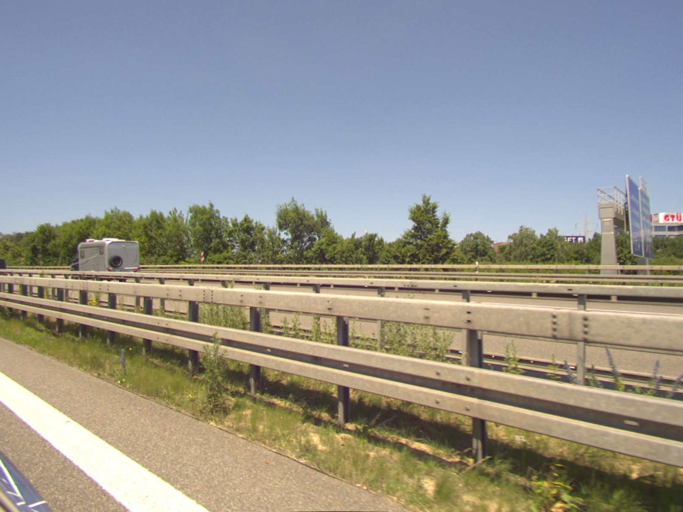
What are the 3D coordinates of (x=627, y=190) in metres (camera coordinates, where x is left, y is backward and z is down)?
(-17.17, -25.64, -3.83)

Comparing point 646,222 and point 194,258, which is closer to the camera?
point 646,222

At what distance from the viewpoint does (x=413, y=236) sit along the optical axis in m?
28.2

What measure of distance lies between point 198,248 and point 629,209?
4030 cm

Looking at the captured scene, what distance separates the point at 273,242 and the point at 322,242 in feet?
17.9

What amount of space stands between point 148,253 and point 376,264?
14958 mm

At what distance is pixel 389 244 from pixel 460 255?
519 centimetres

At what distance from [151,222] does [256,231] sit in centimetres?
1429

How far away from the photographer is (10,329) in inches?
379

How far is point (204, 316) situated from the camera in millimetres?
12349

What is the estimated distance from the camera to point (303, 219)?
1349 inches

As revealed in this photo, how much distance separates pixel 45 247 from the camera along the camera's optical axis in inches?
2523

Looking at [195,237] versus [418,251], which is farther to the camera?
[195,237]

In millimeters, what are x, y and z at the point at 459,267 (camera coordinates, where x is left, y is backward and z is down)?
(-6452, -23392, 608)

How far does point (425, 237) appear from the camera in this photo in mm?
27842

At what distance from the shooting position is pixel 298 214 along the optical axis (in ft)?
112

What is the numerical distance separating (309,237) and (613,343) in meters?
35.1

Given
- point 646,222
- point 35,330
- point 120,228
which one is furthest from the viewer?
point 120,228

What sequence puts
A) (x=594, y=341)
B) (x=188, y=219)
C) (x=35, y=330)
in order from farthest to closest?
1. (x=188, y=219)
2. (x=35, y=330)
3. (x=594, y=341)

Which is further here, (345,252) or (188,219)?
(188,219)

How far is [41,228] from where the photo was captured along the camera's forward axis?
63.3m

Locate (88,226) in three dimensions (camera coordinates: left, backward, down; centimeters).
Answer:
(3489, -5856, -393)

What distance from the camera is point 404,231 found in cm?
2910
